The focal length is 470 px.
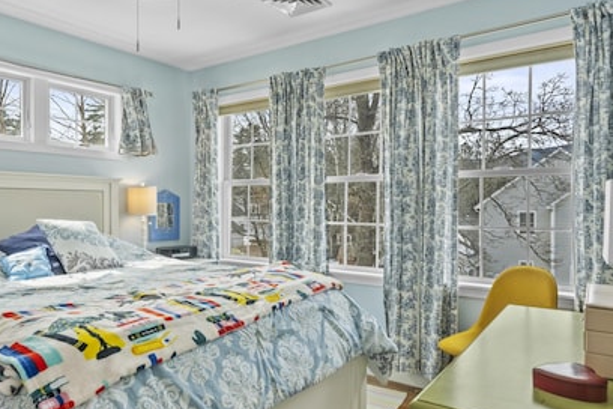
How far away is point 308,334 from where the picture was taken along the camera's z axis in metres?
2.14

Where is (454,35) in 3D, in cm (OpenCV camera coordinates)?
(100, -115, 327)

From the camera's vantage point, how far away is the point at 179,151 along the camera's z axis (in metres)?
4.66

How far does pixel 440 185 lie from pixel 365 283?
102 cm

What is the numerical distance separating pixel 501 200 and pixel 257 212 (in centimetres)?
218

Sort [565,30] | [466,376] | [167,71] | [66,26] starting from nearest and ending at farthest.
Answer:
[466,376], [565,30], [66,26], [167,71]

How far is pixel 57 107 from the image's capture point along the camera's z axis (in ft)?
12.1

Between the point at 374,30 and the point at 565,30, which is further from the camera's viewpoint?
the point at 374,30

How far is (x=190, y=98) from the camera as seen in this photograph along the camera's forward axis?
4765 mm

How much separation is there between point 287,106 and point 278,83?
0.21 metres

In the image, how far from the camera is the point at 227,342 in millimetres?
1736

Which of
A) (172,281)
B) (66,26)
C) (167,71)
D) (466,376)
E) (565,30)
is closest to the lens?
(466,376)

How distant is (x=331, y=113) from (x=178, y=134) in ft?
5.36

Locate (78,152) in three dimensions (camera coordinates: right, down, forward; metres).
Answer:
(-1.88, -0.43, 3.75)

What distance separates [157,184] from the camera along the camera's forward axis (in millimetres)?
4436

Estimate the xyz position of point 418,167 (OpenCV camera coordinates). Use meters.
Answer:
(0.77, -0.25, 3.31)

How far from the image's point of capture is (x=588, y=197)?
2.72 m

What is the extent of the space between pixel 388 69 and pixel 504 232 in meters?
1.39

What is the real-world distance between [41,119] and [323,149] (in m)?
2.24

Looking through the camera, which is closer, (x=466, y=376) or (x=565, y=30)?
(x=466, y=376)

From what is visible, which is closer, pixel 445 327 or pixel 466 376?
pixel 466 376

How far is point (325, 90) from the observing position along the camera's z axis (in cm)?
391

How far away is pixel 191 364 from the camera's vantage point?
1.57m
